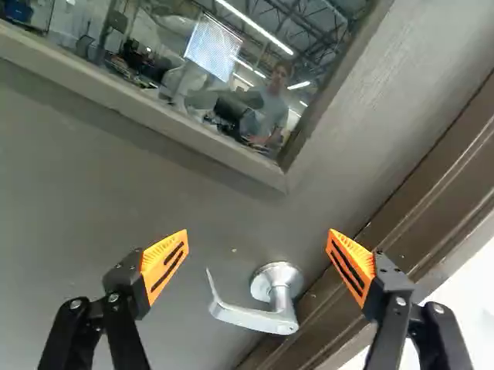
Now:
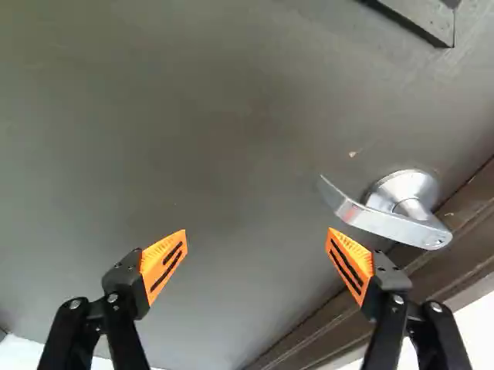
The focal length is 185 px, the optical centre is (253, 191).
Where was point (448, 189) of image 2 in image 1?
[312, 275]
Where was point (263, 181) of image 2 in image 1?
hidden
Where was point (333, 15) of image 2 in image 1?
[204, 168]
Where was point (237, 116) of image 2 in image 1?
[133, 222]
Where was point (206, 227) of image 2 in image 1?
hidden
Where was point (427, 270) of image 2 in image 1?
[299, 343]
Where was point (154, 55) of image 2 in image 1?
[56, 177]
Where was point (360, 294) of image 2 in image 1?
on the gripper
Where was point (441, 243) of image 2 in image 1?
[292, 330]
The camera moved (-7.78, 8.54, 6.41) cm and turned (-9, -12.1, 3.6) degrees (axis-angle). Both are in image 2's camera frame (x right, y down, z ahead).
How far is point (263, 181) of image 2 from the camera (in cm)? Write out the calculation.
Match in image 1: hidden, so can't triangulate
Estimated depth ≈ 23.0 cm
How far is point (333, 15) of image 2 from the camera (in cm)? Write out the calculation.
Match in image 1: (204, 168)
Lens distortion: small
Corrected for the turn = (204, 168) rotated by (9, 12.1, -3.6) degrees = (241, 141)
Disparity in y = 141 - 15 = 126 px
Pixels from centre = 141 - 191 = -50 px
Depth = (focal length · move down - pixels from centre · move ahead) / disparity = (185 · 8.54 - (-50) · 6.41) / 126 = (1579.9 - (-320.5)) / 126 = 1900.4 / 126 = 15.1 cm
